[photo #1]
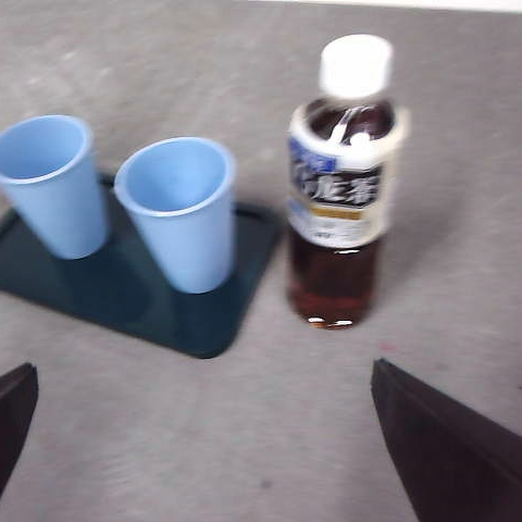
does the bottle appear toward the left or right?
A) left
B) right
B
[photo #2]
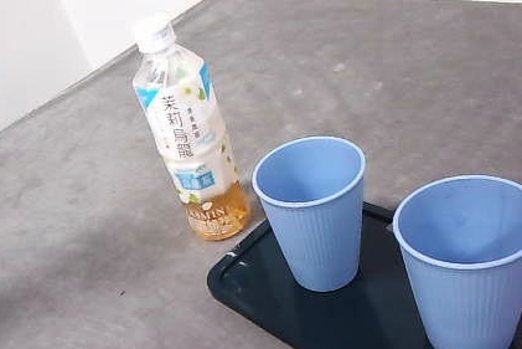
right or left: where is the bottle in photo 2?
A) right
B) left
B
